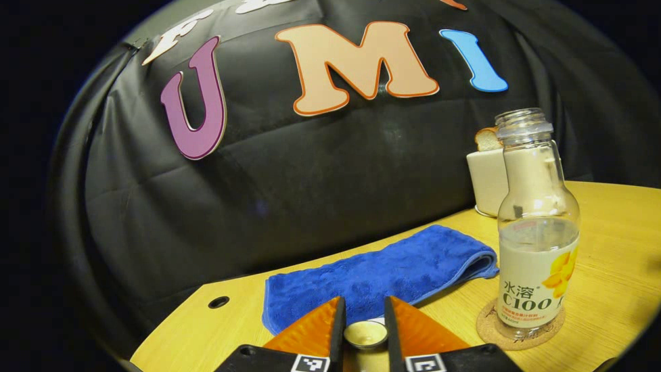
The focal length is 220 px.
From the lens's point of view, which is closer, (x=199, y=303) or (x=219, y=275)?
(x=199, y=303)

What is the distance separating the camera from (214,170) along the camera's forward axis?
0.44 meters

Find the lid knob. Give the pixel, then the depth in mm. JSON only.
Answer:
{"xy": [366, 334], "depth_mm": 91}

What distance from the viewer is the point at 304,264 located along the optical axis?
437 millimetres

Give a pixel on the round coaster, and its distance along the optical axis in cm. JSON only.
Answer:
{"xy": [521, 342], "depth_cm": 7.0}

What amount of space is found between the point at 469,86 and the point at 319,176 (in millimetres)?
483

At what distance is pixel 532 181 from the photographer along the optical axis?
82 millimetres

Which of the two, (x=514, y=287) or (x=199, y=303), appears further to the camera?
(x=199, y=303)

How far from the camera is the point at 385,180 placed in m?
0.45

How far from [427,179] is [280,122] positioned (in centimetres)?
35.3

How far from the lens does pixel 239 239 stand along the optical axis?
1.475ft

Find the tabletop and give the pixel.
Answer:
[609, 258]

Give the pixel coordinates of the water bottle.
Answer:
[535, 231]

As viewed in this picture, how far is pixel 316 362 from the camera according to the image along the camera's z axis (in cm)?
5.6

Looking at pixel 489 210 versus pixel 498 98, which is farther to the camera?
pixel 498 98

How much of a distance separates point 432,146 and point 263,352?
0.50 meters

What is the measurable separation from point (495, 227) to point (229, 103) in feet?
2.08

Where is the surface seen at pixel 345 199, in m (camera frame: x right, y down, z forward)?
(0.031, 0.031, 0.453)

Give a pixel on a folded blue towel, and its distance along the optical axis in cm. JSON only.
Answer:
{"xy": [373, 275], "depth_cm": 24.3}

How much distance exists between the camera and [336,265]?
0.31 m

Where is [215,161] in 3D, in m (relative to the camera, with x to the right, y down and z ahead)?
(-0.260, -0.069, 0.437)

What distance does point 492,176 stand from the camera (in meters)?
0.34
